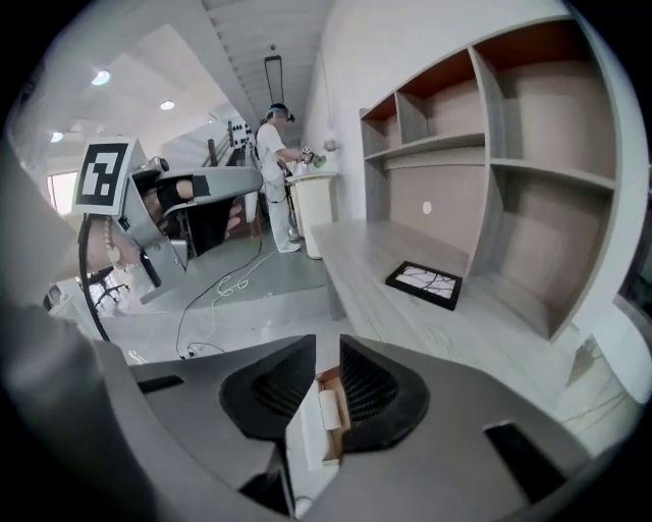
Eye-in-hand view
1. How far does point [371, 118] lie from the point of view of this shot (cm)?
58.8
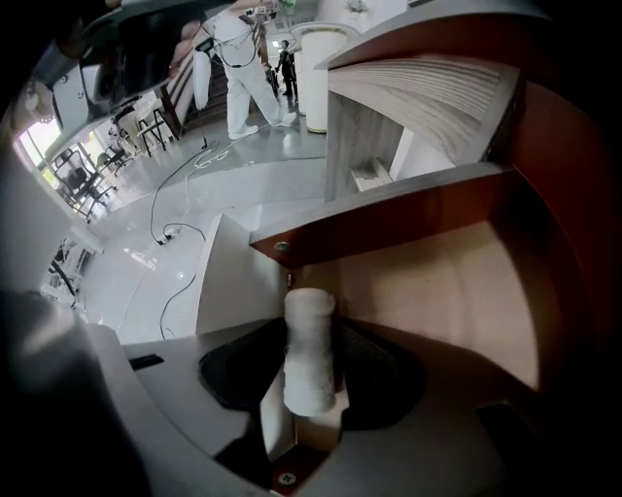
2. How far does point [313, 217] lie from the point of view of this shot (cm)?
8.6
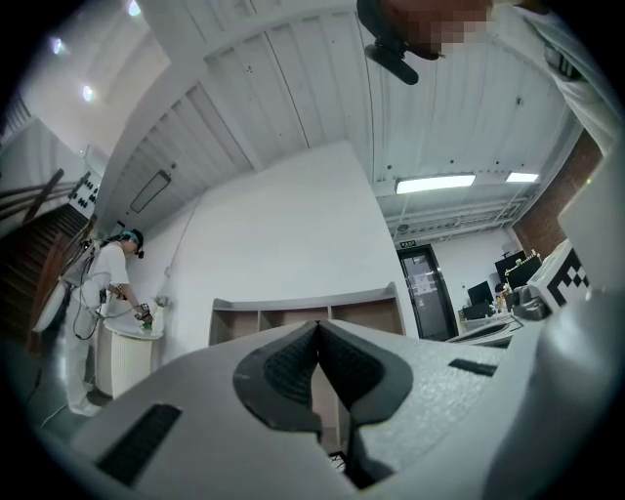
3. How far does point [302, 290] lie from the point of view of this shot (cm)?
72.8
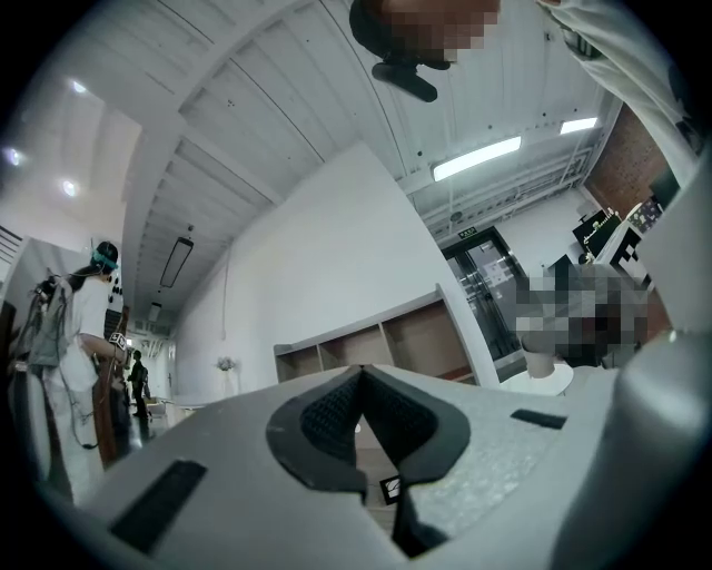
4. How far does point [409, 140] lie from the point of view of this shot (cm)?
139.1
